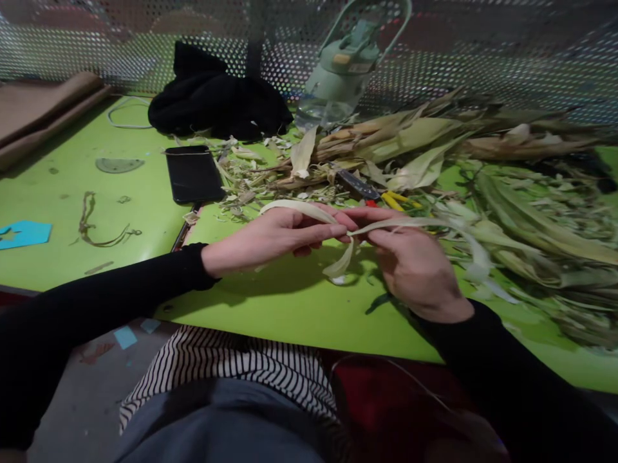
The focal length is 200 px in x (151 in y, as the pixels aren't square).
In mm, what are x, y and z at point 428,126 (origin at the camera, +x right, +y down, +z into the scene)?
(180, -225, 410)

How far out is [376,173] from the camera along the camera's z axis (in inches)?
14.62

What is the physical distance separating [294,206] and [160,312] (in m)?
0.213

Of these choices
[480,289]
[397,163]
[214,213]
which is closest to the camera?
[214,213]

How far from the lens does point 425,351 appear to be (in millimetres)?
272

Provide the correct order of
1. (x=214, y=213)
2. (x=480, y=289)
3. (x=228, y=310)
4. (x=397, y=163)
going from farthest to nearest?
(x=397, y=163), (x=480, y=289), (x=214, y=213), (x=228, y=310)

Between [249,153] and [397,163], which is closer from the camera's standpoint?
[249,153]

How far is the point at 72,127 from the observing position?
27.5 cm

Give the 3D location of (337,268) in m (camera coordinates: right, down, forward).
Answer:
(0.025, 0.050, 0.230)

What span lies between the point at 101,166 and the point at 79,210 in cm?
12.6

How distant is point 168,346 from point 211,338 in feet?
0.322

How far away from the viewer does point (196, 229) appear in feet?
0.844

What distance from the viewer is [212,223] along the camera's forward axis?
0.267 meters

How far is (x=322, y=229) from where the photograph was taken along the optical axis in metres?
0.200

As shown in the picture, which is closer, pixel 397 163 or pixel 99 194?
pixel 99 194

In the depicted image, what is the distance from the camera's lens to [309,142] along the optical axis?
1.123 feet

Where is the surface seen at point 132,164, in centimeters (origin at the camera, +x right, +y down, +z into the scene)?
(-30.1, -15.7, 27.9)

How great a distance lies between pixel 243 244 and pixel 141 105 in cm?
55.6

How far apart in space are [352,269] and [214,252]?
0.631 feet

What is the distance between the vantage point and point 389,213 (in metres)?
0.215

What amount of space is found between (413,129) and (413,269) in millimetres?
333

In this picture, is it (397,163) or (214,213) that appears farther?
(397,163)

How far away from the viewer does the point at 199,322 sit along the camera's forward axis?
0.651ft
